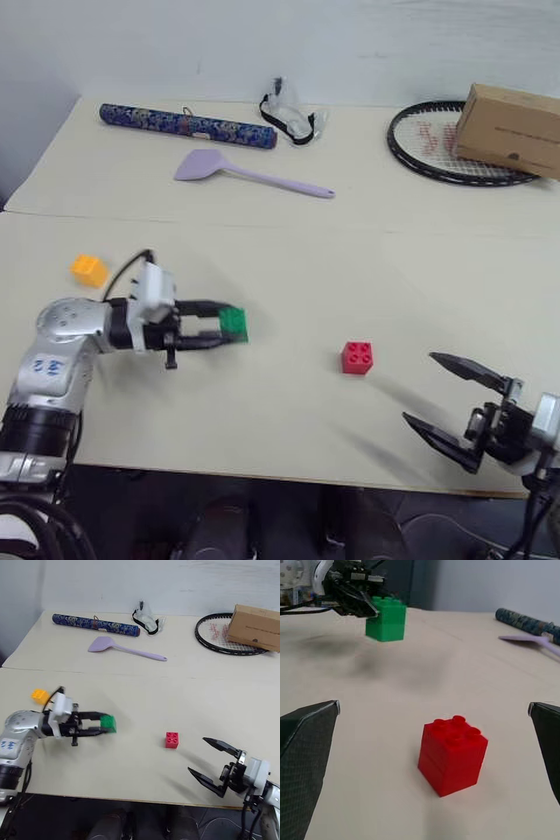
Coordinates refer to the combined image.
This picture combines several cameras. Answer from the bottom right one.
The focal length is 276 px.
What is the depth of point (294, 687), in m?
0.28
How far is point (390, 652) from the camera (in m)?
0.42
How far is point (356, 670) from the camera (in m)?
0.34
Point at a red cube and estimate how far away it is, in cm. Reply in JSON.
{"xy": [452, 754], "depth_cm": 16.3}
